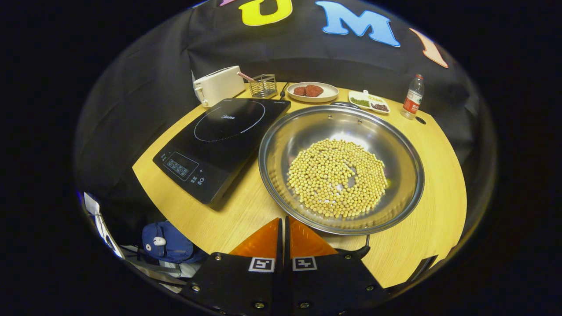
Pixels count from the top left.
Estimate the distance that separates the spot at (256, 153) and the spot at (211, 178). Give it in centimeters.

11.2cm.

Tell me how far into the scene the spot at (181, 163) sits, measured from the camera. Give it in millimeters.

232mm.

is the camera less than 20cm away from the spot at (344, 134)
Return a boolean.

False

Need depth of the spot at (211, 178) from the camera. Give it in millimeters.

205mm.

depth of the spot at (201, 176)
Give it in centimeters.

20.9cm.

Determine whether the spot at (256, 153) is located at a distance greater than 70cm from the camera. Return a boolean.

False

